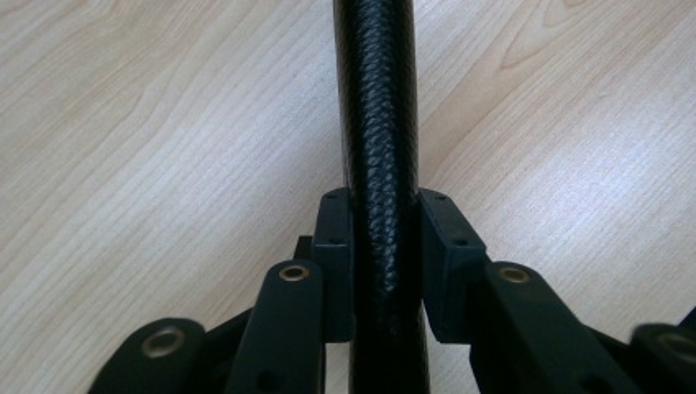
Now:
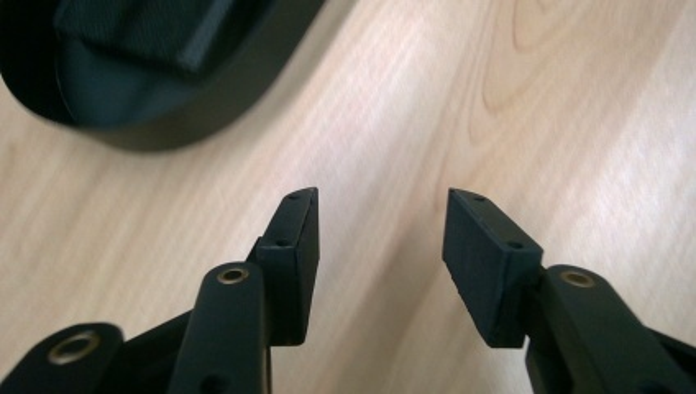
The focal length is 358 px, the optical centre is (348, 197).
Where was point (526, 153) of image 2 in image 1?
[579, 47]
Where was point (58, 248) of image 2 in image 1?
[159, 14]
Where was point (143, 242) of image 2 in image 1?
[245, 30]
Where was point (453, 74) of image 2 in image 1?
out of view
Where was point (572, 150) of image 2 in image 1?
[612, 54]
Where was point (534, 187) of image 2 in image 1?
[576, 74]
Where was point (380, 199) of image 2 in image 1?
[459, 50]
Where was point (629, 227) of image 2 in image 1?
[631, 118]
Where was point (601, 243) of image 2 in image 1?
[608, 124]
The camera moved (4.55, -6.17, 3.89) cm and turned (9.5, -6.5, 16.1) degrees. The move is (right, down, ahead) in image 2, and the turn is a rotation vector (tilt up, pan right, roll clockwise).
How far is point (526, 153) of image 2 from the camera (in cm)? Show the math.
In image 1: (579, 47)
Lens distortion: small
Without the rotation = (579, 47) rotated by (-9.5, 6.5, -16.1) degrees = (577, 41)
Disparity in y = 41 − 153 = -112 px
Pixels from centre = 41 − 197 = -156 px
Depth = (focal length × move down − pixels from centre × move ahead) ÷ disparity = (358 × (-6.17) − (-156) × 3.89) ÷ (-112) = (-2208.86 − (-606.84)) ÷ (-112) = -1602.02 ÷ (-112) = 14.3 cm
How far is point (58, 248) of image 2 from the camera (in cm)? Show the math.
In image 1: (159, 14)
Lens distortion: small
Without the rotation = (159, 14) rotated by (-9.5, 6.5, -16.1) degrees = (186, 137)
Disparity in x = 186 − 58 = 128 px
Pixels from centre = 186 − 348 = -162 px
Depth = (focal length × move right − pixels from centre × move ahead) ÷ disparity = (358 × 4.55 − (-162) × 3.89) ÷ 128 = (1628.9 − (-630.18)) ÷ 128 = 2259.08 ÷ 128 = 17.6 cm
